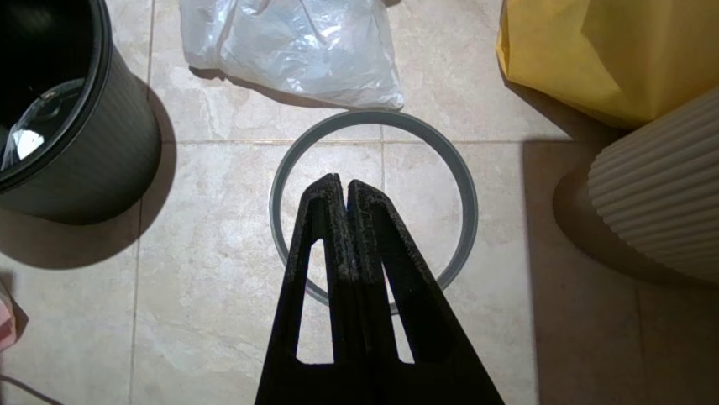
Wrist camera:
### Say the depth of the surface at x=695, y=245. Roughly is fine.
20 inches

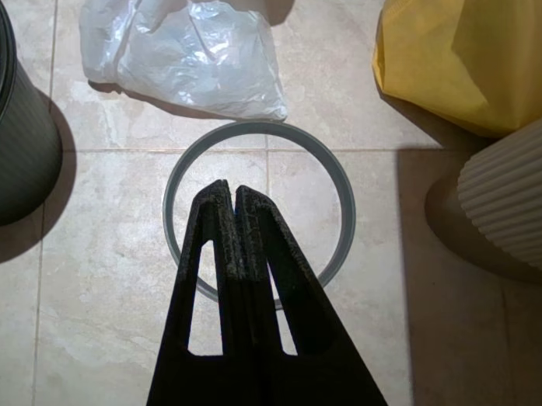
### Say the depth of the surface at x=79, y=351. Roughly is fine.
24 inches

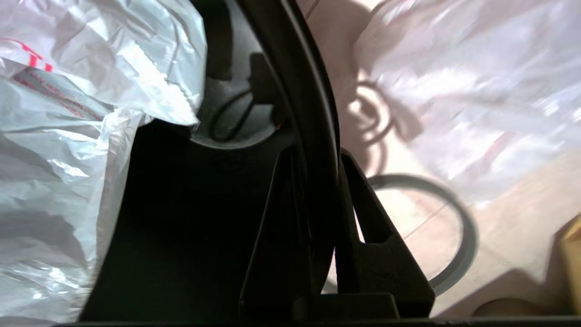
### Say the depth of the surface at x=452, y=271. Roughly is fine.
18 inches

